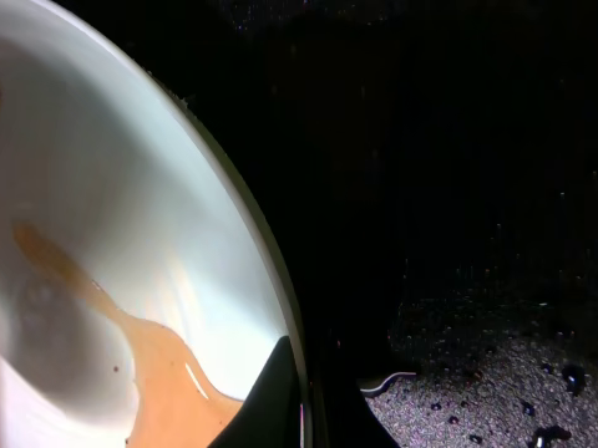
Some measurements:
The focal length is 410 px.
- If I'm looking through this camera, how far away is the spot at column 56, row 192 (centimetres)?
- 11.6 centimetres.
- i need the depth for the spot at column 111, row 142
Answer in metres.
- 0.103 metres.
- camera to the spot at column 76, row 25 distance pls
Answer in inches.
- 3.8 inches.
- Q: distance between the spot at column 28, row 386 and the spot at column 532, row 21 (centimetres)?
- 17.7 centimetres.
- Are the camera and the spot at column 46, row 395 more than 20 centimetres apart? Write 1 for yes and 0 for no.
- 0
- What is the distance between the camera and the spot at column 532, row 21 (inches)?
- 2.6 inches.
